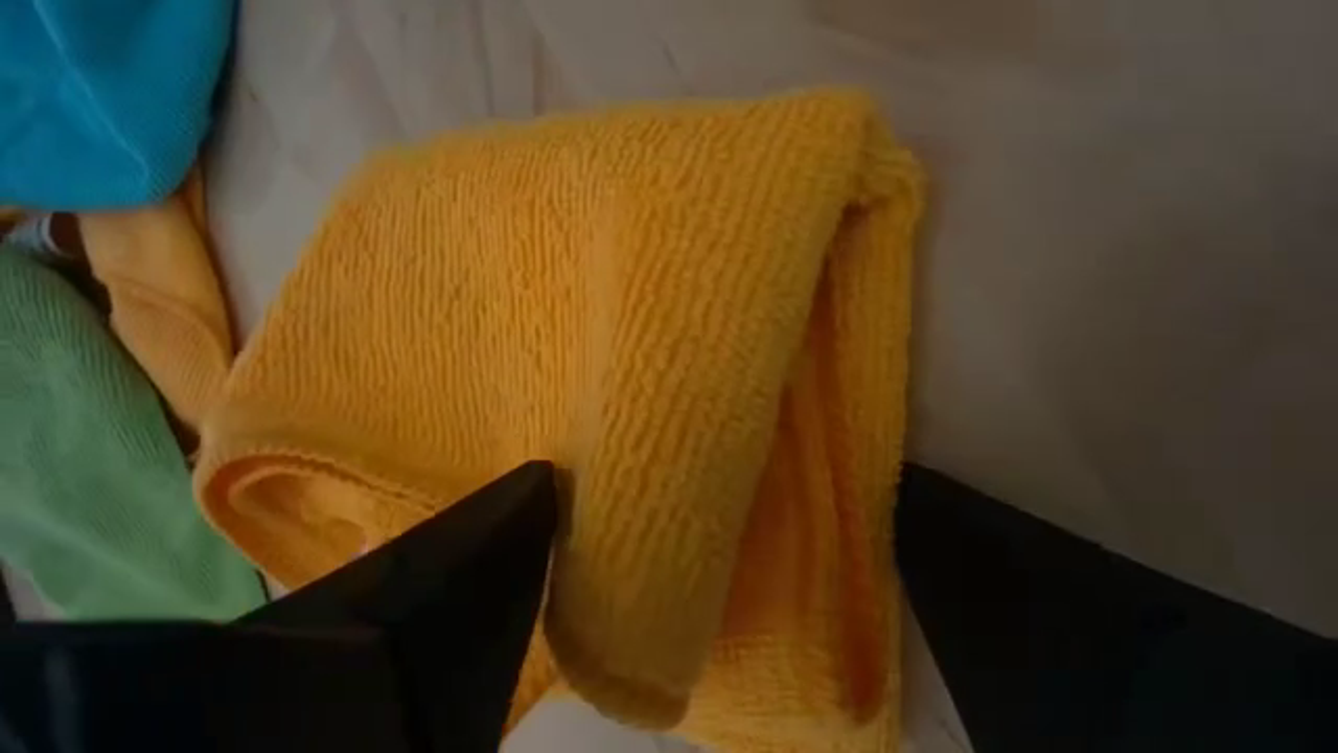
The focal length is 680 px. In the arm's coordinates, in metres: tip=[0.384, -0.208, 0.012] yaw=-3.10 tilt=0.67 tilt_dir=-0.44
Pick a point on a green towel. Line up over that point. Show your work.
Green towel: at (118, 551)
Where the gripper would land: (736, 500)
Gap right in the picture ≈ -0.237 m
Gap up in the picture ≈ -0.045 m
Picture right, in the arm's axes = (cos(yaw), sin(yaw)) = (cos(-3.10), sin(-3.10)) = (-0.999, -0.042)
Picture up, in the arm's axes = (-sin(yaw), cos(yaw)) = (0.042, -0.999)
Move = gap right * picture right + gap up * picture up = -0.237 * (-0.999, -0.042) + (-0.045) * (0.042, -0.999) = (0.235, 0.055) m
Target = tip + move = (0.384, -0.208) + (0.235, 0.055) = (0.619, -0.153) m
Distance to move = sqrt(0.235^2 + 0.055^2) = 0.241 m
Lined up before moving (within 0.02 m)? 0.241 >= 0.02, so no
